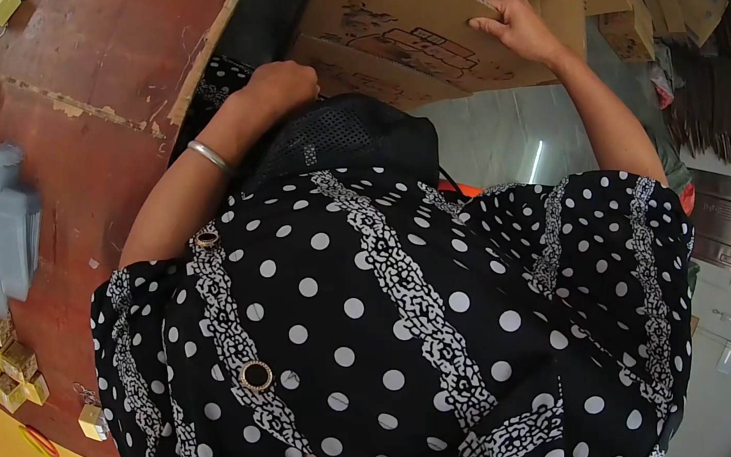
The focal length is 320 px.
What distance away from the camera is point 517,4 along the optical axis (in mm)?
289

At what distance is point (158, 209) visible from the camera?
248 mm

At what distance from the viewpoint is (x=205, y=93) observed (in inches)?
13.22

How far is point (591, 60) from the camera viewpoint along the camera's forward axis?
141.5 cm

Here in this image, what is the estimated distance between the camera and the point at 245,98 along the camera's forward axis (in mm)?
283

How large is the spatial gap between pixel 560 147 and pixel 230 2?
64.35 inches

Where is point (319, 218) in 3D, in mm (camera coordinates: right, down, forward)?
(-28, -6, 194)

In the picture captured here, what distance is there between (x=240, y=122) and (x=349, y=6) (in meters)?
0.259

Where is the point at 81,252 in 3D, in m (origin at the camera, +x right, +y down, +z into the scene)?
(-0.335, 0.038, 0.267)

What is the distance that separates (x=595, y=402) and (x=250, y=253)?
0.213m

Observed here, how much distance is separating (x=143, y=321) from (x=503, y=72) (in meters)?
0.630

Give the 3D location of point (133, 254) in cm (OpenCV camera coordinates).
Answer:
(-21.6, 2.9, 24.2)

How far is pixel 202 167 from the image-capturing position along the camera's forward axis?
0.866ft

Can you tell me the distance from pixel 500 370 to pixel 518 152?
137.4cm

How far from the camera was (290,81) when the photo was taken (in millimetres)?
316

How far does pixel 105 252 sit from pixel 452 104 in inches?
45.82

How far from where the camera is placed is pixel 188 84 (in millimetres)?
272

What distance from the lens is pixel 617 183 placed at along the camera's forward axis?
0.261 meters
